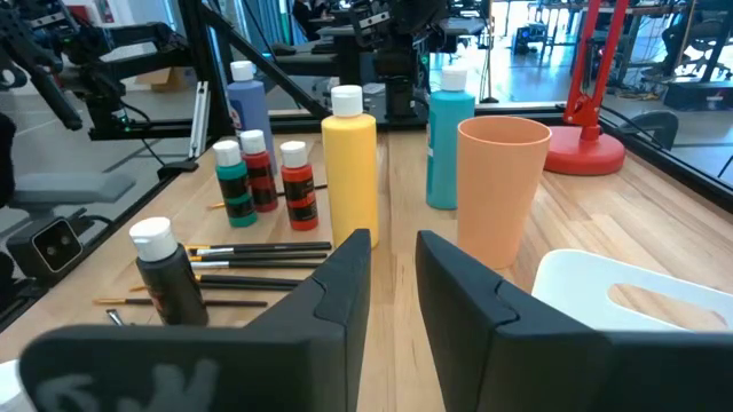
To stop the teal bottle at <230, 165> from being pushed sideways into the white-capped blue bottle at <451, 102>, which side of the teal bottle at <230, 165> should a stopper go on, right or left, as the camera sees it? right
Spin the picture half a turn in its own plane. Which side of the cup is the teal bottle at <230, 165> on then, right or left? right
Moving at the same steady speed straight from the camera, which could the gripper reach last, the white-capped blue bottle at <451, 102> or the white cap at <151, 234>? the white-capped blue bottle
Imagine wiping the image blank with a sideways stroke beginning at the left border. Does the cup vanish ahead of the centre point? no
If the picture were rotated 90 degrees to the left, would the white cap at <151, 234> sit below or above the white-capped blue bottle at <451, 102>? below
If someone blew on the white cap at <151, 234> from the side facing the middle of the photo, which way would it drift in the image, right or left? left
